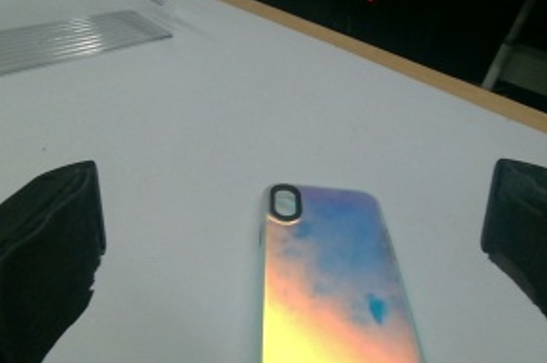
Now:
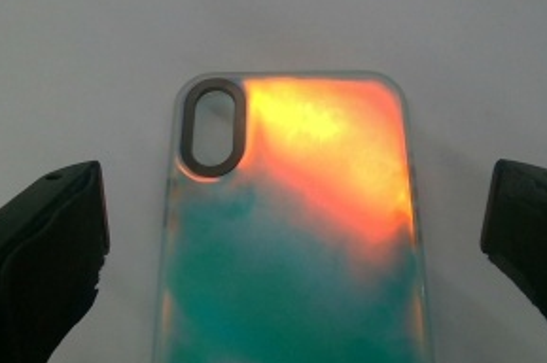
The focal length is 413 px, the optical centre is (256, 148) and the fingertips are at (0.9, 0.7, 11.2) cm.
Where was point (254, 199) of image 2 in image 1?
[312, 233]
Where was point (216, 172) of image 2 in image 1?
[290, 218]
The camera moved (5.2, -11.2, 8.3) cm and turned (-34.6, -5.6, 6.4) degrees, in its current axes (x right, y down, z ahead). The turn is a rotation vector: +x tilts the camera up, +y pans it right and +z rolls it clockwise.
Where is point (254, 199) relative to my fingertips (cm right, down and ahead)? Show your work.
In image 1: (312, 233)
Lens distortion: small
Without the rotation = (312, 233) rotated by (34.6, 5.6, -6.4) degrees = (355, -38)
Shift in y = -38 - 199 = -237 px
Pixels from centre = -38 - 148 = -186 px
Depth = (focal length * move down - pixels from centre * move ahead) / shift = (413 * (-11.2) - (-186) * 8.3) / (-237) = (-4625.6 - (-1543.8)) / (-237) = -3081.8 / (-237) = 13.0 cm
Right of the camera = (x - centre x) * depth / focal length = (254 - 256) * 13.0 / 413 = -0.1 cm
Down from the camera = (y - centre y) * depth / focal length = (199 - 148) * 13.0 / 413 = 1.6 cm
From the fingertips = (right, down, depth) - fingertips = (-0.1, 1.6, 13.0) - (0.9, 0.7, 11.2) = (-1.0, 0.9, 1.8) cm
Would closing now pinch that exact spot? maybe
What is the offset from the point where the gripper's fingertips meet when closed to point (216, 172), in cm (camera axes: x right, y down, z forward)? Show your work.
In image 1: (290, 218)
Lens distortion: small
Without the rotation = (290, 218) rotated by (34.6, 5.6, -6.4) degrees = (330, -53)
Shift in y = -53 - 172 = -225 px
Pixels from centre = -53 - 148 = -201 px
Depth = (focal length * move down - pixels from centre * move ahead) / shift = (413 * (-11.2) - (-201) * 8.3) / (-225) = (-4625.6 - (-1668.3)) / (-225) = -2957.3 / (-225) = 13.1 cm
Right of the camera = (x - centre x) * depth / focal length = (216 - 256) * 13.1 / 413 = -1.3 cm
Down from the camera = (y - centre y) * depth / focal length = (172 - 148) * 13.1 / 413 = 0.8 cm
From the fingertips = (right, down, depth) - fingertips = (-1.3, 0.8, 13.1) - (0.9, 0.7, 11.2) = (-2.2, 0.1, 1.9) cm
Would closing now pinch that exact spot? no
